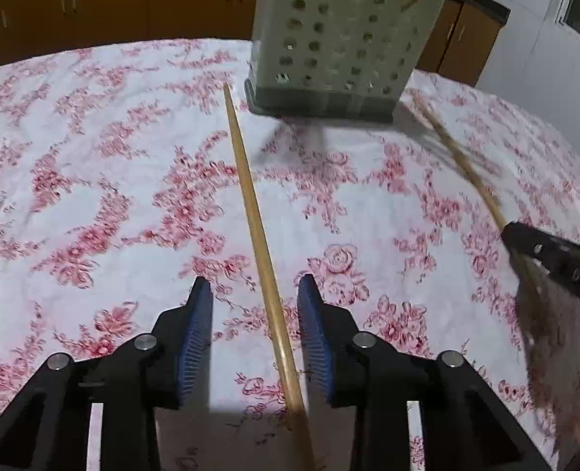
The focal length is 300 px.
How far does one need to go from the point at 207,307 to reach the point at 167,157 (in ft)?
0.342

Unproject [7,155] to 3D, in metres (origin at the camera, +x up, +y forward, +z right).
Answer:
(0.054, 0.142, -0.206)

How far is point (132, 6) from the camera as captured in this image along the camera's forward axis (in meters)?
0.878

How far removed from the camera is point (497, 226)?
0.200 meters

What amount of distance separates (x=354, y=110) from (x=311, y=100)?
40mm

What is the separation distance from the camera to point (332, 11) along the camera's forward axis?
15.3 centimetres

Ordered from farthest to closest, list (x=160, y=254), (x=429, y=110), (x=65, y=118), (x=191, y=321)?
1. (x=429, y=110)
2. (x=65, y=118)
3. (x=160, y=254)
4. (x=191, y=321)

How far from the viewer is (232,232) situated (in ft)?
0.493

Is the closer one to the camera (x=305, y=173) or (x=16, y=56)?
(x=305, y=173)

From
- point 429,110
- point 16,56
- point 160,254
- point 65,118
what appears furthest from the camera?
point 16,56

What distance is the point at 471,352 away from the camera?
0.137 m

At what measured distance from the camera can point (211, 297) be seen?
0.125 m

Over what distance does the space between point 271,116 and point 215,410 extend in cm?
19.6

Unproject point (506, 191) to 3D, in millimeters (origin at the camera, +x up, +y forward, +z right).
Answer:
(36, 234, 211)

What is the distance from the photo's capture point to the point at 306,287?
0.114 meters

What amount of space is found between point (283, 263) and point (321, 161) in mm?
83

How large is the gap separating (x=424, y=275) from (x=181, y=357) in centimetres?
13.7

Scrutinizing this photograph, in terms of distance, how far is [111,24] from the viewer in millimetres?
917

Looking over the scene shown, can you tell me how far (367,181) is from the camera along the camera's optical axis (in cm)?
19.4

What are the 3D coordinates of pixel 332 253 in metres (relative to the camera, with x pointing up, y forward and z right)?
(-0.009, 0.156, 0.022)

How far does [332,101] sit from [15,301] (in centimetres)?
25.0

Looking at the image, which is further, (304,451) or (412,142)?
(412,142)

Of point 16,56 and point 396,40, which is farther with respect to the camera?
point 16,56
